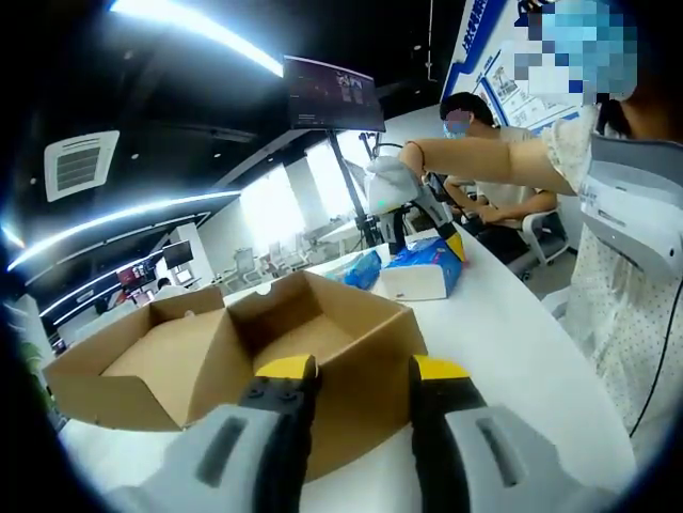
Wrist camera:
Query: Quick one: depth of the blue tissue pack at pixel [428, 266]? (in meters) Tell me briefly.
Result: Somewhere near 0.284 m.
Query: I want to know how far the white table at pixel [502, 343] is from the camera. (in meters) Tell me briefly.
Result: Approximately 0.176 m.
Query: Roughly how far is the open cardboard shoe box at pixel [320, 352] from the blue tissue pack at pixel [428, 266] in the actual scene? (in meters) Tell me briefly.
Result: roughly 0.180 m
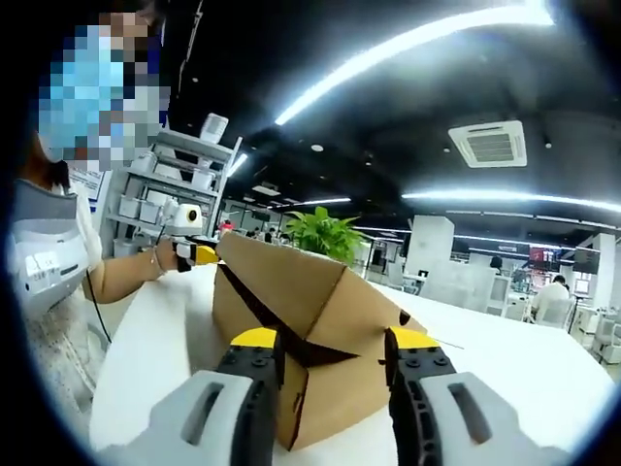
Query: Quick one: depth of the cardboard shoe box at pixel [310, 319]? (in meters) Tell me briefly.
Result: Somewhere near 0.091 m.
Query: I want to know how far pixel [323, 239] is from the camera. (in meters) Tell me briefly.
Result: Approximately 0.872 m.
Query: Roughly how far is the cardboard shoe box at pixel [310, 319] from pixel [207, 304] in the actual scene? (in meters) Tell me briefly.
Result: roughly 0.344 m
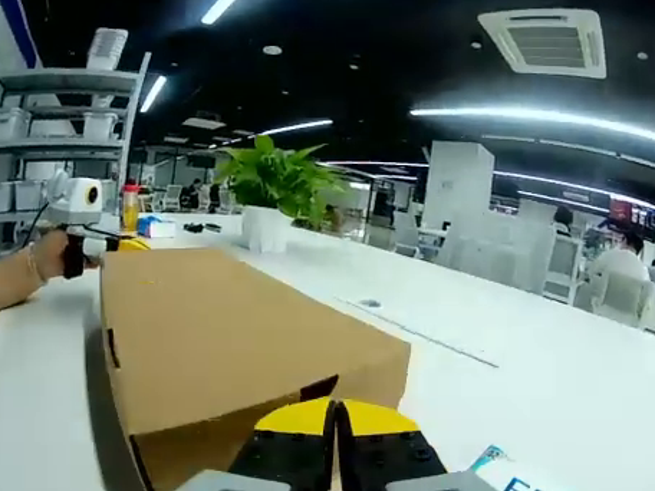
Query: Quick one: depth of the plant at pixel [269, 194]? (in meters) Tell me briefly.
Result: Somewhere near 0.787 m.
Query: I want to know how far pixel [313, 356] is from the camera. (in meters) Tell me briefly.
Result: Approximately 0.142 m.
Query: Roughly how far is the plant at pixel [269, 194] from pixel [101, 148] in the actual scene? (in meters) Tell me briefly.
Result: roughly 2.231 m
